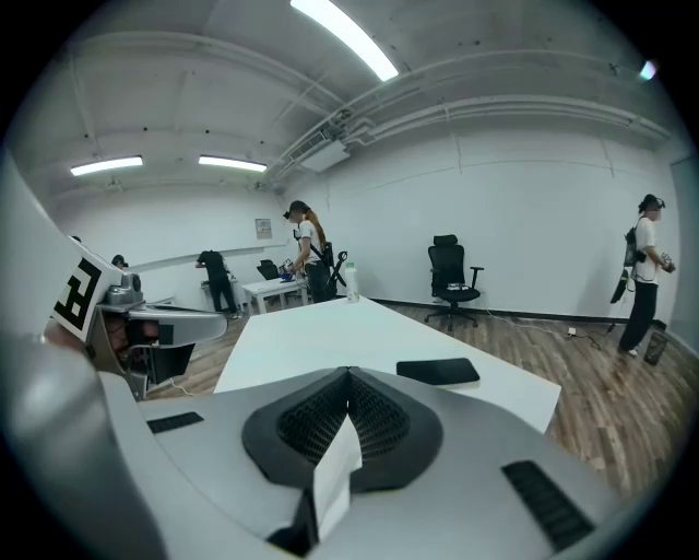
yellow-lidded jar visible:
No
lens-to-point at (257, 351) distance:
0.45 m
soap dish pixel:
Soap dish not visible
